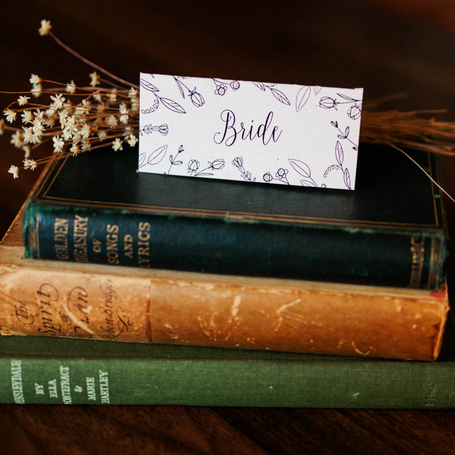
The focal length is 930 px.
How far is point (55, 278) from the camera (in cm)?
37.2
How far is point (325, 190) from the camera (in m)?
0.393
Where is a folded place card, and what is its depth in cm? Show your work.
Position in the image: (249, 131)
Edge pixels: (140, 120), (356, 140)
Apparent span = sqrt((356 - 140)**2 + (140 - 120)**2) = 217 px
Real span ~ 9.2 cm
Distance from the camera = focal length * real span / apparent span = 930 * 9.2 / 217 = 39.4 cm
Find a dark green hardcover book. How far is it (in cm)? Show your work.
Position in the image: (243, 221)
Edge pixels: (27, 212), (444, 231)
Apparent span = sqrt((444 - 27)**2 + (231 - 212)**2) = 417 px
Real span ~ 16.7 cm
Distance from the camera = focal length * real span / apparent span = 930 * 16.7 / 417 = 37.2 cm
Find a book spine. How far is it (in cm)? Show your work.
Position in the image: (234, 247)
Edge pixels: (23, 228), (444, 260)
Apparent span = sqrt((444 - 23)**2 + (260 - 228)**2) = 422 px
Real span ~ 16.6 cm
Distance from the camera = focal length * real span / apparent span = 930 * 16.6 / 422 = 36.6 cm
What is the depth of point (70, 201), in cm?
37.5
